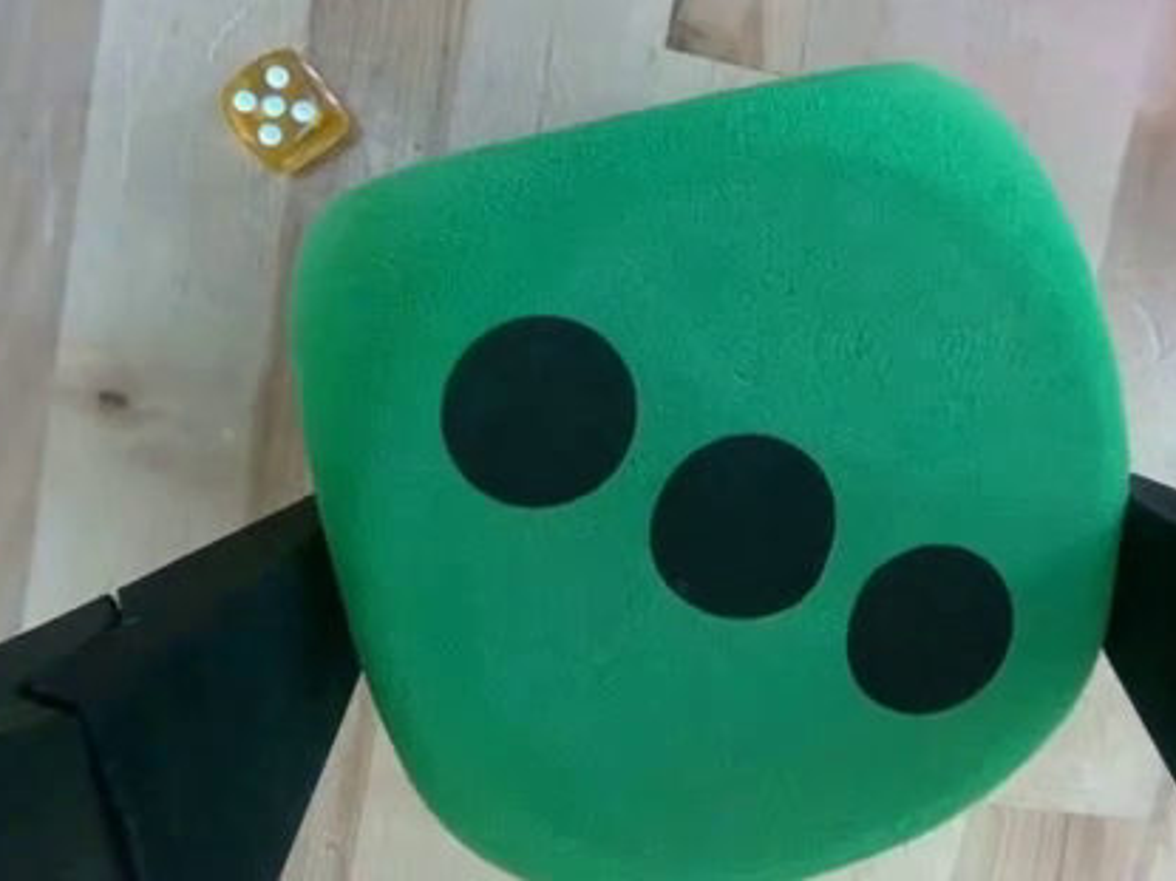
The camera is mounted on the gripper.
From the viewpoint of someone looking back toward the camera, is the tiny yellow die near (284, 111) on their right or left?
Right
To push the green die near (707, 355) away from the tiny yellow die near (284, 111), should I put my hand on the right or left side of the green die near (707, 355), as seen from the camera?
Left
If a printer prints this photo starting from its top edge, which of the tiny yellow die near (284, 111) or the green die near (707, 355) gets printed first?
The tiny yellow die
